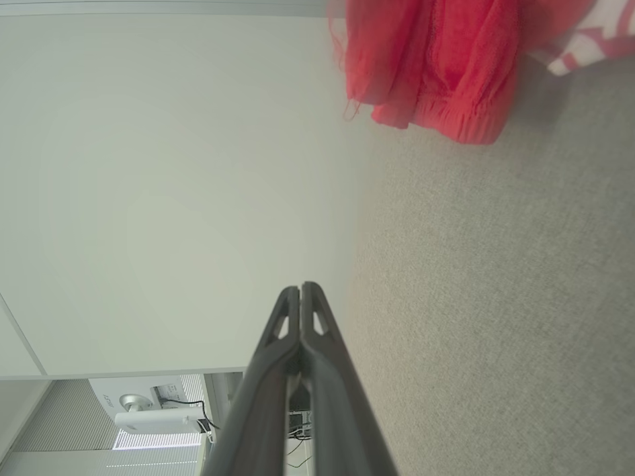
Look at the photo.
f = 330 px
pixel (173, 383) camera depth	1.21 meters
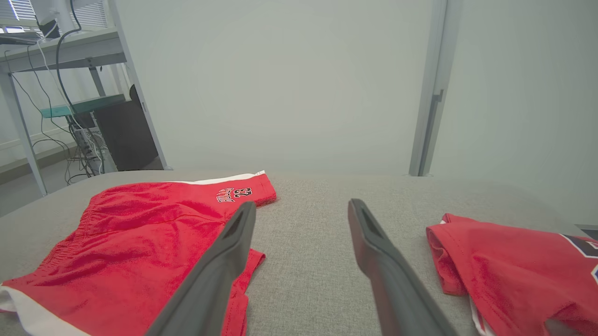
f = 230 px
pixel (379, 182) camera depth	0.45 meters
